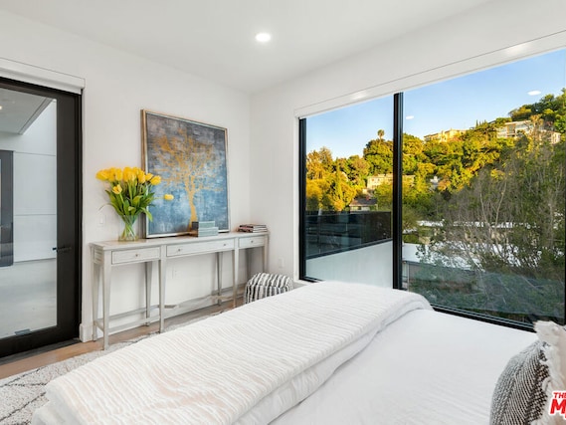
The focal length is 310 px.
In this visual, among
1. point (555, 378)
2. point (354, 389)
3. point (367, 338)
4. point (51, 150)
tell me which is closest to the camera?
point (555, 378)

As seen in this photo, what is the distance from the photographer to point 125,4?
7.56 ft

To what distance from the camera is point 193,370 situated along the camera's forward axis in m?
1.03

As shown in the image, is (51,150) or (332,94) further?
(332,94)

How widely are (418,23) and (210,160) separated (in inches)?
97.4

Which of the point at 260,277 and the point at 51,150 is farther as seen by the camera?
the point at 260,277

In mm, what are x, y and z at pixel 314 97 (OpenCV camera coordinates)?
(354, -1285, 3488)

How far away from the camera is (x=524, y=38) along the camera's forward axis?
221 cm

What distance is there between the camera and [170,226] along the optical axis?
3335mm

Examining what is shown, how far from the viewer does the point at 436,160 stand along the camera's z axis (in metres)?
2.72

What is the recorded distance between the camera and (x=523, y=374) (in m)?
0.73

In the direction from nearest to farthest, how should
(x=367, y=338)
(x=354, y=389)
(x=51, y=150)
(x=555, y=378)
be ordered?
(x=555, y=378)
(x=354, y=389)
(x=367, y=338)
(x=51, y=150)

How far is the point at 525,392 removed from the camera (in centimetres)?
70

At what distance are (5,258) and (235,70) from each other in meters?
2.78

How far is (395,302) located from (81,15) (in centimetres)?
310

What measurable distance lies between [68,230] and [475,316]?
357 cm

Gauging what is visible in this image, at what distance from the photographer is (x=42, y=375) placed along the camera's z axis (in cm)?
219

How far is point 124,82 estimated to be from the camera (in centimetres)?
307

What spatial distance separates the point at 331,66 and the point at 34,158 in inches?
115

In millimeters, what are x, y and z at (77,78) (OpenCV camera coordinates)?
(-1826, -1191, 2747)

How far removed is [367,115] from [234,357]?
2.78m

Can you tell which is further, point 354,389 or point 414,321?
point 414,321

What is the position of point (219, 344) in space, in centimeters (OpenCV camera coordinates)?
(-25, 52, 122)
